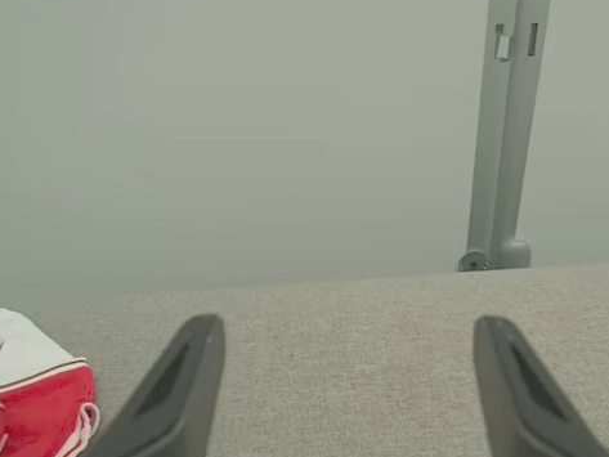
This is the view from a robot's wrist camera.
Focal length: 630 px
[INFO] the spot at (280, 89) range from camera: 0.690 metres.
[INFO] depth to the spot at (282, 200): 0.739 metres.
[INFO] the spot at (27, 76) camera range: 0.672 metres.
